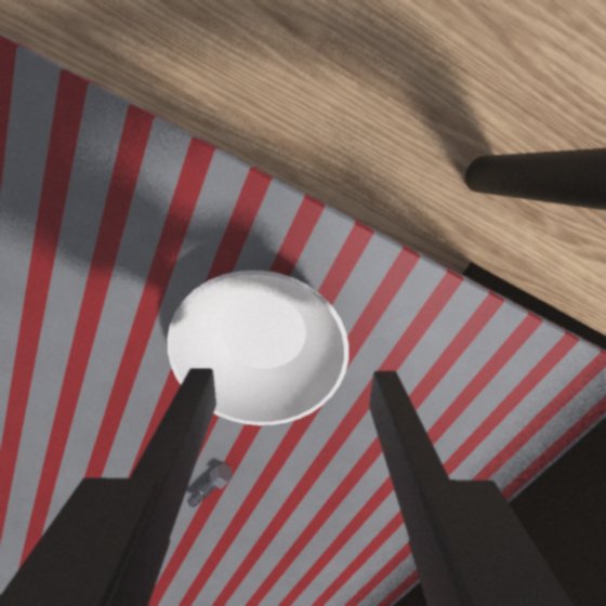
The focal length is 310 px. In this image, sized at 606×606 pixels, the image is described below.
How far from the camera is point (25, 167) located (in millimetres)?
207

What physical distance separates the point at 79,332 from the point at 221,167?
178 millimetres

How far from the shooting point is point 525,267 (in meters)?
0.923

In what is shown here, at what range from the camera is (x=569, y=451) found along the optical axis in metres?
0.490

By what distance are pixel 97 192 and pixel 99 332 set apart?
11.2 centimetres

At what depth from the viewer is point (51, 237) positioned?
0.738 feet

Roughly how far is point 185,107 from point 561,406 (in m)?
0.900

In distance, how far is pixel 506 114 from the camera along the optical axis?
76.7 centimetres

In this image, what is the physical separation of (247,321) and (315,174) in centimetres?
67.2

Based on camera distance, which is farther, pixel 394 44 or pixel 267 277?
pixel 394 44

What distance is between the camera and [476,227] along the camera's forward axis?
2.873ft

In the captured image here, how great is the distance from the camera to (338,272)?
0.778ft

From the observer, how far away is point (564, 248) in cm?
90.1

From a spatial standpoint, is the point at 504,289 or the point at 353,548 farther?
the point at 504,289

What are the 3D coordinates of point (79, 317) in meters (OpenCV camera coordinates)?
(-0.178, 0.012, 0.250)

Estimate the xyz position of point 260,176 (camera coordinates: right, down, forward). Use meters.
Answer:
(-0.029, -0.085, 0.210)

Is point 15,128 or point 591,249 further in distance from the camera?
point 591,249
